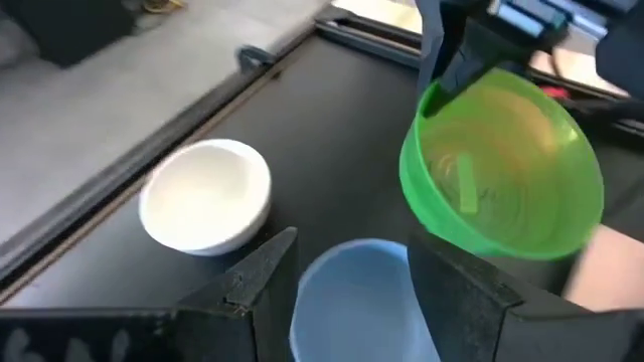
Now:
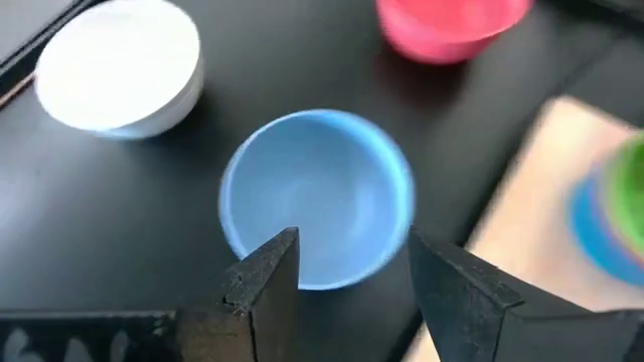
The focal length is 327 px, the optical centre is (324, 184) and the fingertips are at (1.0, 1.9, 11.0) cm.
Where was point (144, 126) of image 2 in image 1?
[222, 247]
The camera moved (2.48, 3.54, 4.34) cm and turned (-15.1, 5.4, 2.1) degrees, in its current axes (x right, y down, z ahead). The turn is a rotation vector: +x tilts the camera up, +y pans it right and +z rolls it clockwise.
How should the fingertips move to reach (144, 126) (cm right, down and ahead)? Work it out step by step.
Same point in image 1: (222, 247)
Lens distortion: small
With the camera's turn undone = (222, 247) rotated by (15.1, -5.4, -2.1) degrees = (190, 165)
Parallax in x = 190 - 144 = 46 px
Pixels from centre = 190 - 324 = -134 px
Depth = (focal length * move right - pixels from centre * move ahead) / parallax = (327 * 2.48 - (-134) * 4.34) / 46 = (810.96 - (-581.56)) / 46 = 1392.52 / 46 = 30.3 cm
Right of the camera: about -16.9 cm
Down from the camera: about -5.4 cm
From the fingertips = (right, down, depth) - fingertips = (-16.9, -5.4, 30.3) - (1.0, 1.9, 11.0) = (-17.9, -7.3, 19.3) cm
Would closing now pinch that exact spot? no
